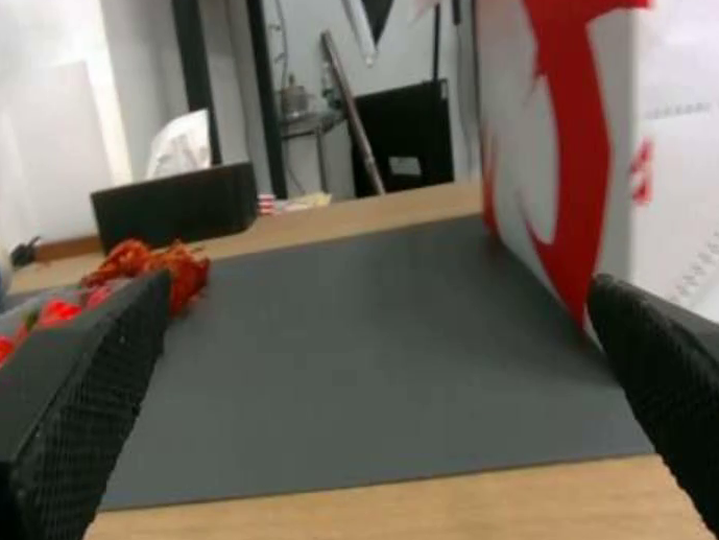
1. Note to self: check how much farther the spot at (410, 181) is from the camera than the bag @ (667, 95). Answer in metres.
2.574 m
2. Find the depth of the spot at (607, 524). Answer in metres.
0.191 m
3. Depth to the spot at (424, 353), please. Answer in metres.
0.326 m
4. what depth is the spot at (705, 394) at
Answer in metres.
0.090 m
5. The spot at (189, 90) — depth? Answer in metres.
0.957 m
6. depth check: the spot at (718, 37) beyond the spot at (559, 331)?
no
